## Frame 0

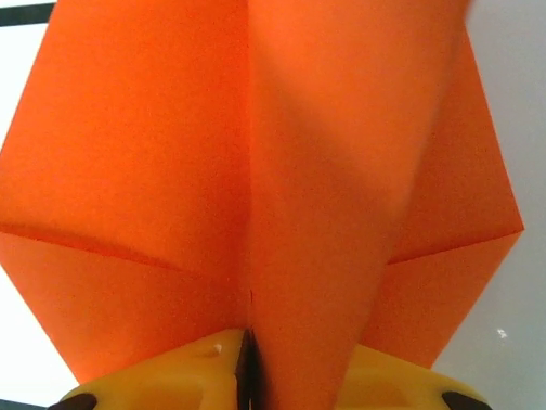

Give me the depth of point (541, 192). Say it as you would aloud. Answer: eight centimetres
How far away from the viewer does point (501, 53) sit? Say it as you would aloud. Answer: seven centimetres
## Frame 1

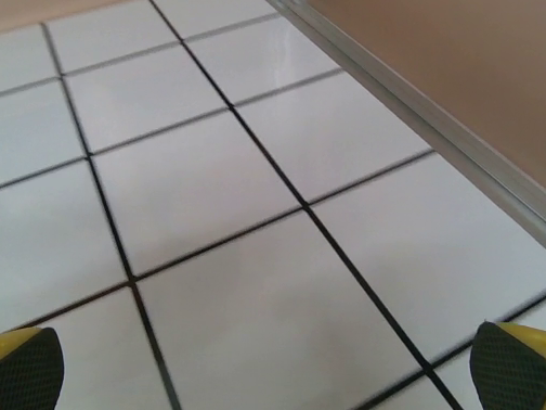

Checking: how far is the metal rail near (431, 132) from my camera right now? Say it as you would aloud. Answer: twenty-nine centimetres
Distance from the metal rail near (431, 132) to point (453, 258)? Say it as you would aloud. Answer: ten centimetres
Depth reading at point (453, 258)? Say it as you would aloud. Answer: twenty-two centimetres
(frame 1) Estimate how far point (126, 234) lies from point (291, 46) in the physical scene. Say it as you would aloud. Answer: twenty-one centimetres
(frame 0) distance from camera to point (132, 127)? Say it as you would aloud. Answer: eight centimetres
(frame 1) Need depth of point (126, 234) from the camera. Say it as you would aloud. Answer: twenty-three centimetres
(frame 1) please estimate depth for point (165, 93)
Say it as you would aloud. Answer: thirty-one centimetres
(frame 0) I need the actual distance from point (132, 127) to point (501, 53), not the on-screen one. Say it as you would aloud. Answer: seven centimetres
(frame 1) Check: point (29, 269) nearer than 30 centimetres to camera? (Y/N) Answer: Y
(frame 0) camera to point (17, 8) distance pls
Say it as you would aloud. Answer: nine centimetres
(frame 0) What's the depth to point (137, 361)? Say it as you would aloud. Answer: nine centimetres
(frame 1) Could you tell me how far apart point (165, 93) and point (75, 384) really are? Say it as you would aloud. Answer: twenty centimetres
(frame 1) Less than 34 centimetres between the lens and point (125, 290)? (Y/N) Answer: Y
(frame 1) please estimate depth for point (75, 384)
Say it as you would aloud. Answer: eighteen centimetres
